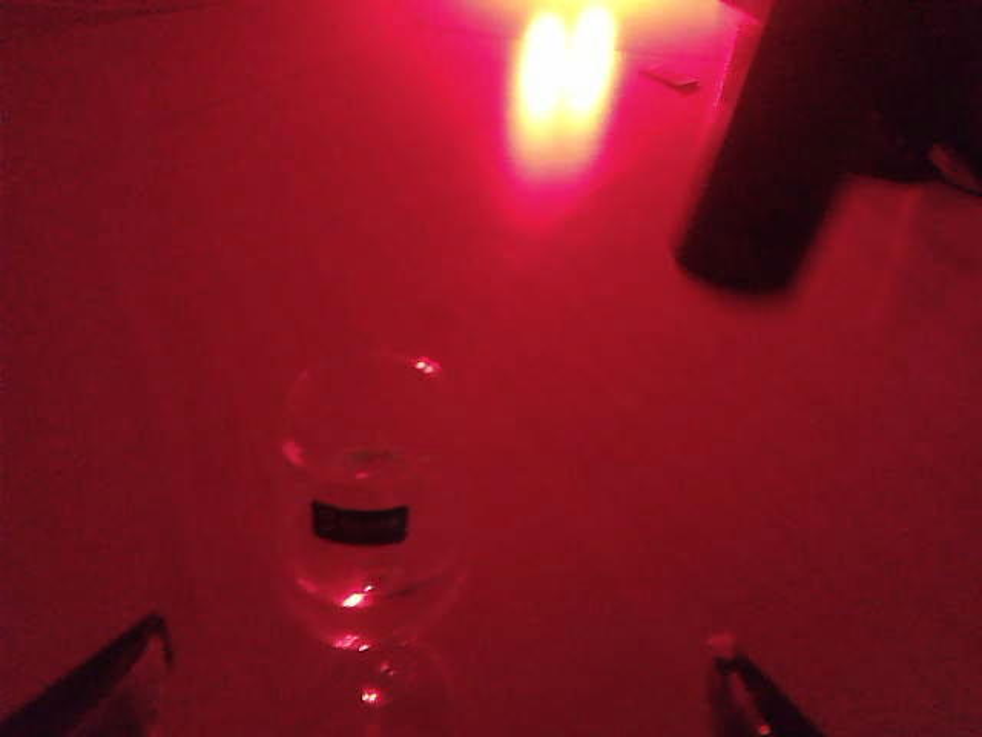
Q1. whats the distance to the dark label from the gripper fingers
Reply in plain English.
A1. My estimate: 4.9in.

